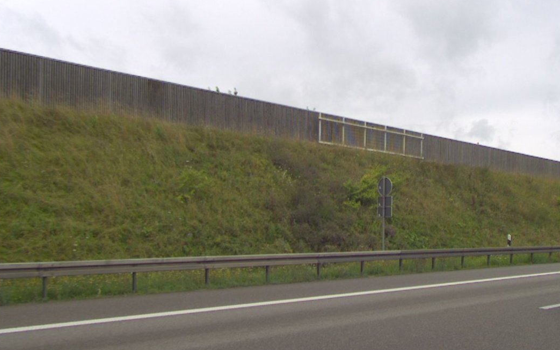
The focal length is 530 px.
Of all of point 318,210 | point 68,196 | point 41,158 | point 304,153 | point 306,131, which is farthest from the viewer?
point 306,131

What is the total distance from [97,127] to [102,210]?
5865 millimetres

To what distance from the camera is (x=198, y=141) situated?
2520 centimetres

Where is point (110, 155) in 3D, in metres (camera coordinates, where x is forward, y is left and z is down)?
(21.12, 6.53, -0.67)

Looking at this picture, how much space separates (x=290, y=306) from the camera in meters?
9.82

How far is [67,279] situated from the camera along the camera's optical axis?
1186 cm

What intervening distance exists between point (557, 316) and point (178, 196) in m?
14.4

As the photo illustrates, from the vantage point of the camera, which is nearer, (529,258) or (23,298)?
(23,298)

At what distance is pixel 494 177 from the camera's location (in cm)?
4073

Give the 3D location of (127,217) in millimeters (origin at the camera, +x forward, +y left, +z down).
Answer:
(18016, 5081, 1382)

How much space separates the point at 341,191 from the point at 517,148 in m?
29.7

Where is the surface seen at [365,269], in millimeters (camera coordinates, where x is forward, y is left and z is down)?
(17418, -2865, 3027)

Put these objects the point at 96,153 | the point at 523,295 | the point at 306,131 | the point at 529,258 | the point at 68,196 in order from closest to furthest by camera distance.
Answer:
the point at 523,295, the point at 68,196, the point at 96,153, the point at 529,258, the point at 306,131

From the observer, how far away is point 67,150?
20263 mm

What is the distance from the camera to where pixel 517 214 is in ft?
115

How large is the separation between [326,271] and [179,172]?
26.3ft

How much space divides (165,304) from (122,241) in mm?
7438

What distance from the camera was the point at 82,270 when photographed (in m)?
12.0

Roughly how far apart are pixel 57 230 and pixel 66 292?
4.64 m

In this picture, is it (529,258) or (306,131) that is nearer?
(529,258)

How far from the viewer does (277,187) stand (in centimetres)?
2436

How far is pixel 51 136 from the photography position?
2070 centimetres
